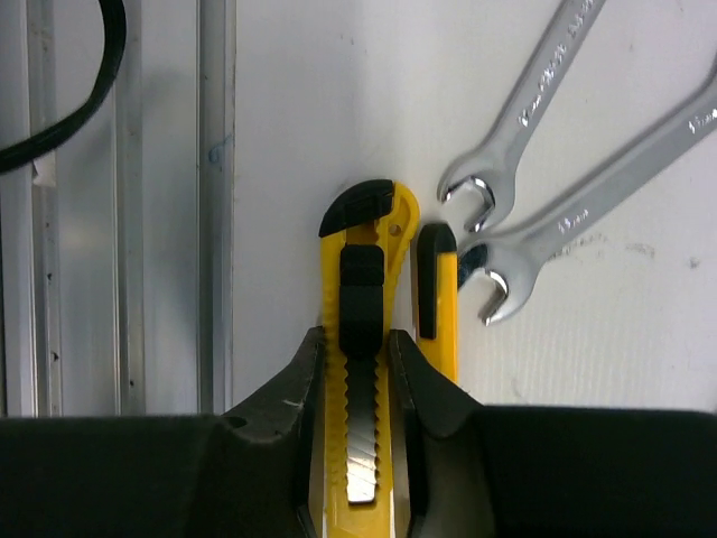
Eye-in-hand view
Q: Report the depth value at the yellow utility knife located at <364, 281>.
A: Looks like 130 mm.
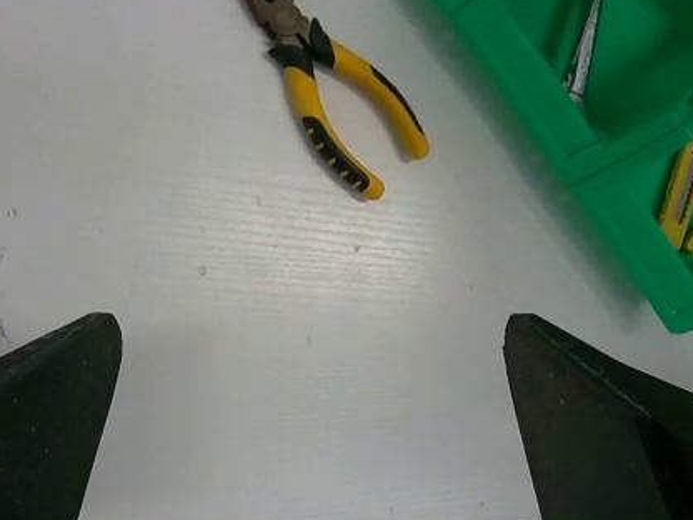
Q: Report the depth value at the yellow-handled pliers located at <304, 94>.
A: Looks like 339 mm.
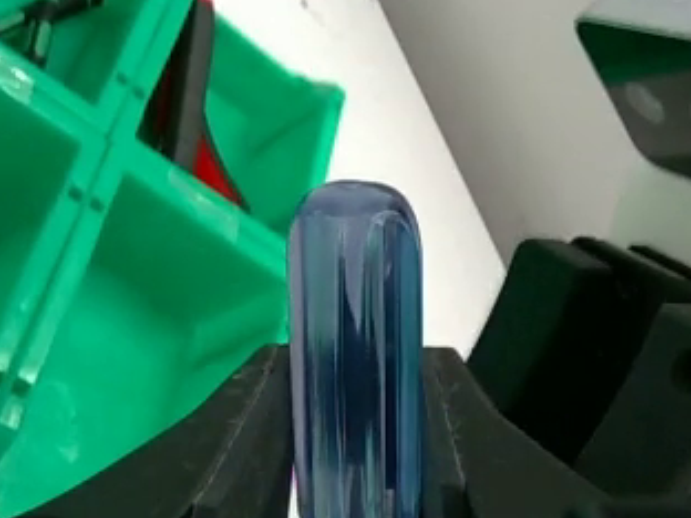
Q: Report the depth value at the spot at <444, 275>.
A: Looks like 682 mm.
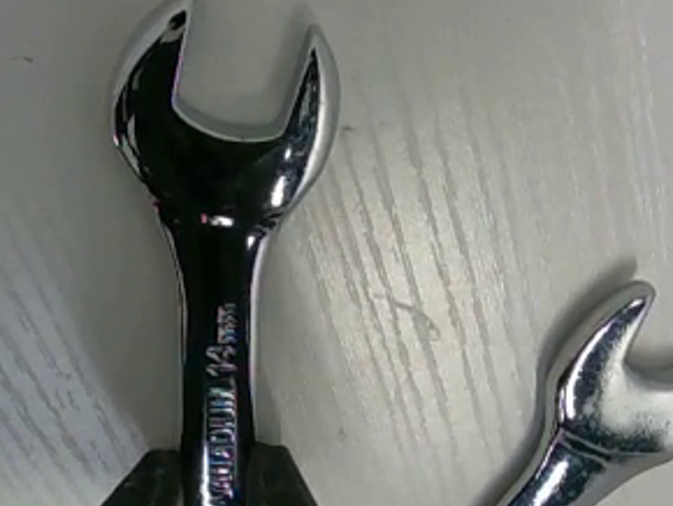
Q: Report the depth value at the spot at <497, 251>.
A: Looks like 139 mm.
